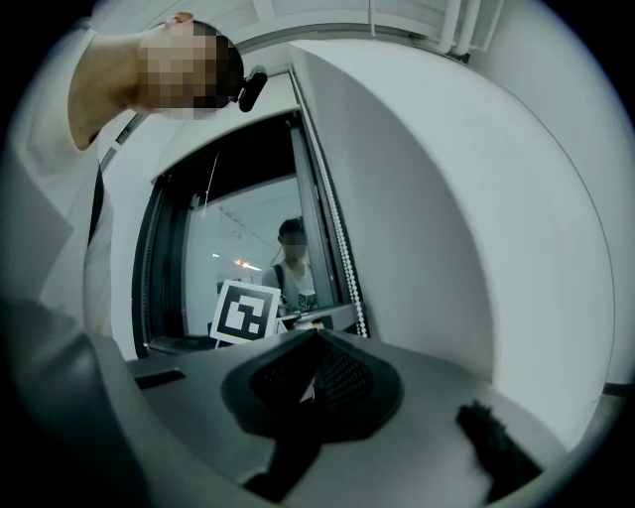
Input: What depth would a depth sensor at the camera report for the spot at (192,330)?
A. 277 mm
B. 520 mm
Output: B
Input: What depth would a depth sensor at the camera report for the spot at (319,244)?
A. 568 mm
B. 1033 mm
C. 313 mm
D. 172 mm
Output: C
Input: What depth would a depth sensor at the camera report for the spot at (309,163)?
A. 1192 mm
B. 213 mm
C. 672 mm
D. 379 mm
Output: D
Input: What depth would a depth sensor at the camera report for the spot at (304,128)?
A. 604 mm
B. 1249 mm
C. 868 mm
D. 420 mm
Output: D
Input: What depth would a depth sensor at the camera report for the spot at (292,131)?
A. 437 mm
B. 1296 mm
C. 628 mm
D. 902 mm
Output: A
